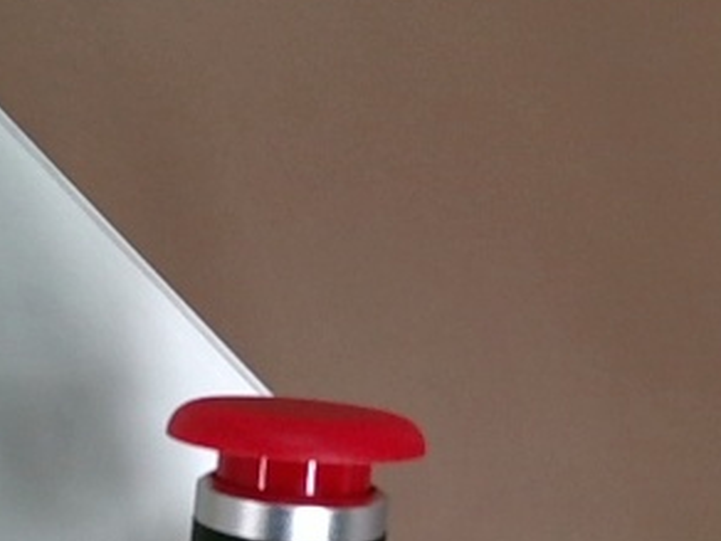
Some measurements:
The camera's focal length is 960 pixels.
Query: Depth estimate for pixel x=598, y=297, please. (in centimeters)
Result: 50 centimeters or so.
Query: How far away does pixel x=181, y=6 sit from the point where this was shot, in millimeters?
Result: Roughly 486 millimeters from the viewpoint.
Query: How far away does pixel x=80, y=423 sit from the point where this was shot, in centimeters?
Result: Depth: 31 centimeters.
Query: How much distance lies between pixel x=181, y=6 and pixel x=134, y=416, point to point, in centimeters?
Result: It's about 25 centimeters.
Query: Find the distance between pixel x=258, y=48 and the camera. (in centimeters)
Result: Estimated at 49 centimeters.
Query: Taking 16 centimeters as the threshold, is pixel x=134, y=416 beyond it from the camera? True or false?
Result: true
